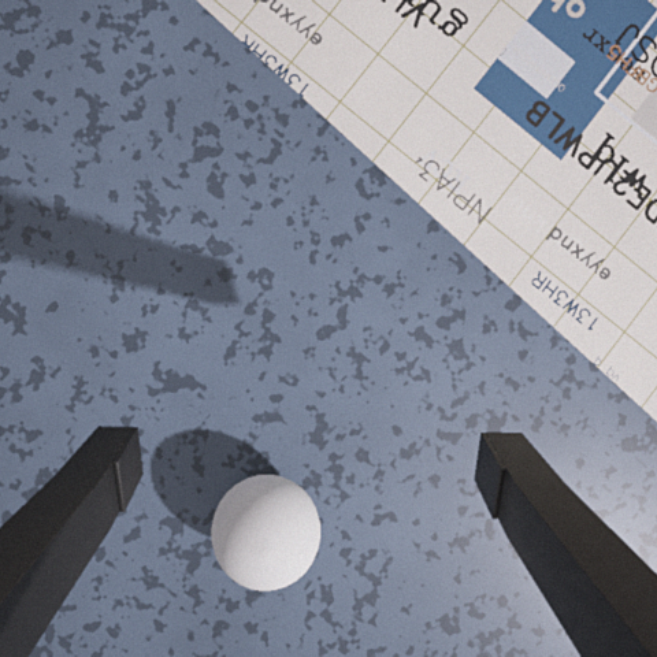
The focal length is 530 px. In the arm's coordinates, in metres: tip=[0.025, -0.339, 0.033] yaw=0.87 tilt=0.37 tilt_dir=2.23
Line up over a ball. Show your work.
Ball: pixel (266, 533)
Spot straight below the gripper: (292, 407)
Error right in the picture ≈ -0.011 m
Error up in the picture ≈ -0.038 m
Picture right, in the arm's axes = (cos(yaw), sin(yaw)) = (cos(0.87), sin(0.87)) = (0.645, 0.764)
Picture up, in the arm's axes = (-sin(yaw), cos(yaw)) = (-0.764, 0.645)
Move = error right × picture right + error up × picture up = -0.011 × (0.645, 0.764) + (-0.038) × (-0.764, 0.645) = (0.022, -0.033) m
Goal = tip + move = (0.025, -0.339) + (0.022, -0.033) = (0.047, -0.372) m
Distance to move = √(0.022² + (-0.033)²) = 0.040 m
Lined up to begin with (within 0.02 m)? 0.040 ≥ 0.02, so no
